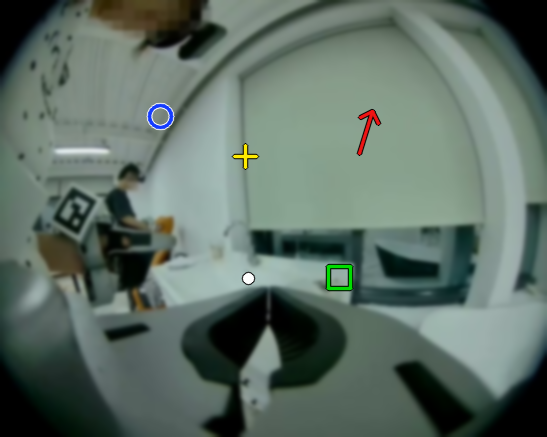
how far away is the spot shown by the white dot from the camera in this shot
Roughly 616mm.
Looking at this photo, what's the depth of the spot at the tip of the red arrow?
Estimated at 527mm.
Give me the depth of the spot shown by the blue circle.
About 1687mm from the camera.
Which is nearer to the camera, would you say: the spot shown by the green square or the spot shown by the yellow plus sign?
It looks like the spot shown by the green square is nearer.
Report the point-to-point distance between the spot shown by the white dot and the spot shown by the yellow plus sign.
The distance is about 903mm.
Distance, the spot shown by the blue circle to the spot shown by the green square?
About 3434mm.
